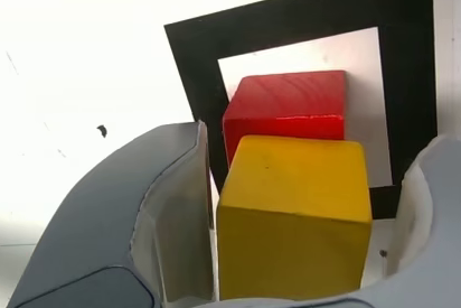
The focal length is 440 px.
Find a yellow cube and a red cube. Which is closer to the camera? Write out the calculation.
Yellow cube: pixel (292, 208), depth ≈ 11.6 cm
Red cube: pixel (280, 104), depth ≈ 15.3 cm
Comparison: 11.6 < 15.3
Answer: yellow cube
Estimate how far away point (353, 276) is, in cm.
12.0
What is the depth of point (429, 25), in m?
0.153
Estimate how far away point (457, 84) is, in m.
0.161
